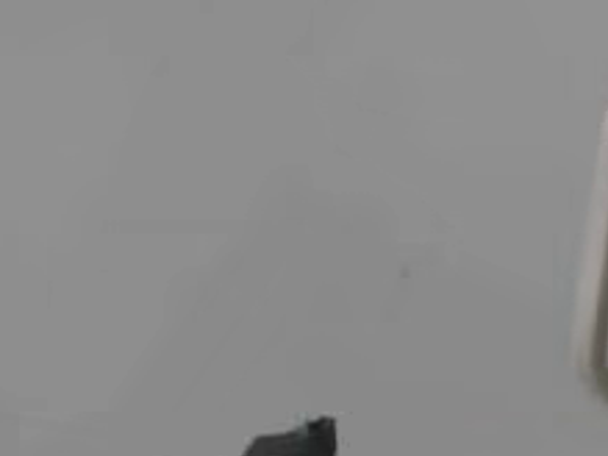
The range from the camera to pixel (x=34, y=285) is 57.5 cm.
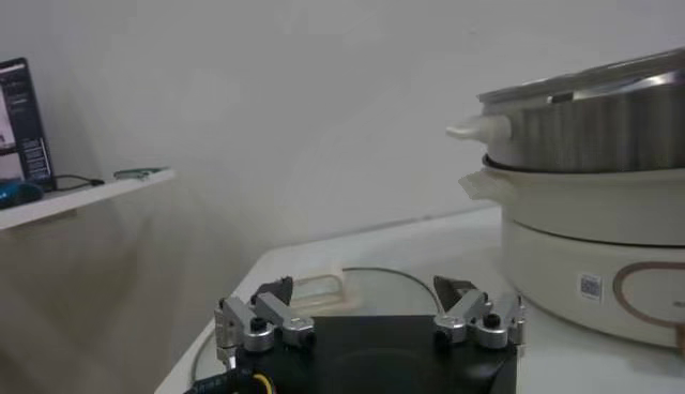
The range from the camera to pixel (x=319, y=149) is 70.5 cm.
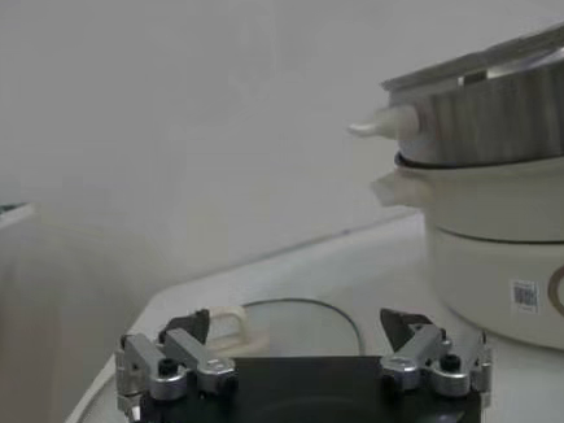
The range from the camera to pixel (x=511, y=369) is 30.0 cm.
